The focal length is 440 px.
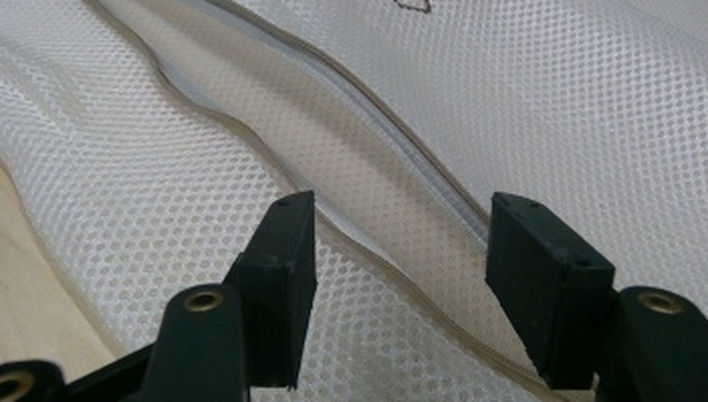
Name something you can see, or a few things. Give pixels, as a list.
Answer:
- white mesh laundry bag (545, 77)

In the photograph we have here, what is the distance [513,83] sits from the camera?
0.646ft

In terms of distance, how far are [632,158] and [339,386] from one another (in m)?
0.15

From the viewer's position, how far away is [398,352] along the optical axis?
5.04 inches

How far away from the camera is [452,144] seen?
0.592 feet

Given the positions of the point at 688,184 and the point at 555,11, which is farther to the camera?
the point at 555,11

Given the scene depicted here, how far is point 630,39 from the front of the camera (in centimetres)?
20.3

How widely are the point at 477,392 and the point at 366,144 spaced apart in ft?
0.33

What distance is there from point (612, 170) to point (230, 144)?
155 millimetres

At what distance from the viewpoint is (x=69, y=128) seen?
173 millimetres

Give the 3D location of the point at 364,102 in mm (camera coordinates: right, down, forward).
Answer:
(3, -30, 134)

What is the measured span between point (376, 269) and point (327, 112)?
7.8 centimetres

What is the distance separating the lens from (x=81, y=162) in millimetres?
165

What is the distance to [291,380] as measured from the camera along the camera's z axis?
78 millimetres

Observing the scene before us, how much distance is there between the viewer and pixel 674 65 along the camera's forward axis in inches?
7.73

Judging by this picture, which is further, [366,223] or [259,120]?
[259,120]

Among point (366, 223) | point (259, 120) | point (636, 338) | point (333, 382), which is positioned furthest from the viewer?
point (259, 120)

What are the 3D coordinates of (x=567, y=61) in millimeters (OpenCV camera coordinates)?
(100, -65, 201)
